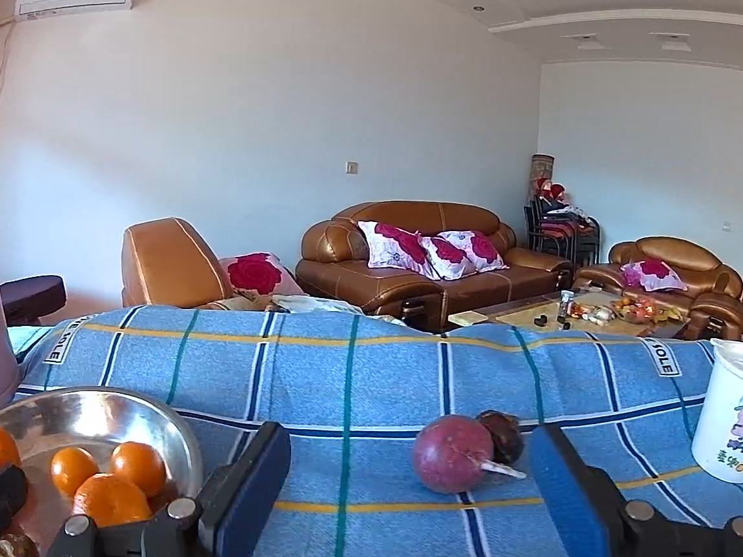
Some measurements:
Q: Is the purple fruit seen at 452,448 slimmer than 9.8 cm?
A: Yes.
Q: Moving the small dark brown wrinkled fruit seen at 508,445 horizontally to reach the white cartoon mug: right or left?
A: Right.
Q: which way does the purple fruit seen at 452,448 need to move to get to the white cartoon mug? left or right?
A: Right.
